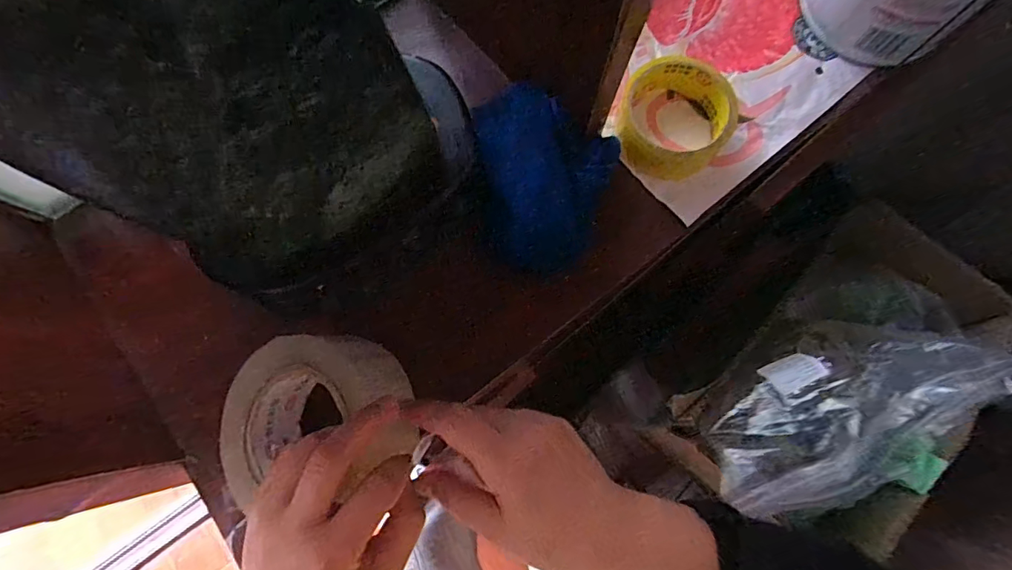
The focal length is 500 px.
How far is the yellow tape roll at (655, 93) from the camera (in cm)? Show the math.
Edge pixels: (677, 54), (677, 180)
Real size ≈ 10.0 cm
Apparent size = 180 - 54 = 126 px
Distance from the camera = focal length * real size / apparent size = 500 * 10.0 / 126 = 39.7 cm
